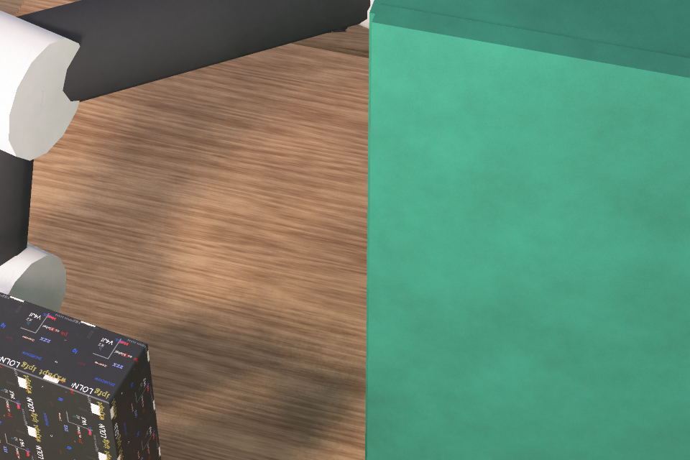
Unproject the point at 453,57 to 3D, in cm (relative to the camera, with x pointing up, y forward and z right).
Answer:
(10.0, 118.9, 6.3)

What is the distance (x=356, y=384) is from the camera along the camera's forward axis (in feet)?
5.866

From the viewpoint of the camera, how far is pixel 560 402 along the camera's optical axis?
1400mm

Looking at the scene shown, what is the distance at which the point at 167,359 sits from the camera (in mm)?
1807

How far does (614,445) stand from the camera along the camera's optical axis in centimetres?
142.0

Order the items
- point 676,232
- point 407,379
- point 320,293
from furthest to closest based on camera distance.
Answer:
point 320,293 → point 407,379 → point 676,232

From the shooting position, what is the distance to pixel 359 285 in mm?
1863

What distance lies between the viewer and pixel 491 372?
139.6 centimetres

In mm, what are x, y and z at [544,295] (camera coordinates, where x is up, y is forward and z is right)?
(-42, 1323, 129)

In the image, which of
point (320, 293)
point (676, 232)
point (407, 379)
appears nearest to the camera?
point (676, 232)

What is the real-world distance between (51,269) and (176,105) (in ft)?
1.469

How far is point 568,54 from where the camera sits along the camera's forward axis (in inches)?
45.91

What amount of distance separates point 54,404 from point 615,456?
0.392 meters

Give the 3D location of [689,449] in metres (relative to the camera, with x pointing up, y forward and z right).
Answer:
(-0.150, 1.402, 0.236)

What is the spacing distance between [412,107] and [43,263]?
46.3cm

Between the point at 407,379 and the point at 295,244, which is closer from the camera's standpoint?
the point at 407,379

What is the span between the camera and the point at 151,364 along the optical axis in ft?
5.916

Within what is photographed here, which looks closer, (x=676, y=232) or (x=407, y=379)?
(x=676, y=232)

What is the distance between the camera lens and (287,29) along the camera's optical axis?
1599mm

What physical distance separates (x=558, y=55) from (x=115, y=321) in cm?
76.7

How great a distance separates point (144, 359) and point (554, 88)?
399 millimetres

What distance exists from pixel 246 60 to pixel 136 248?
0.268 metres

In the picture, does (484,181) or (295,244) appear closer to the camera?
(484,181)
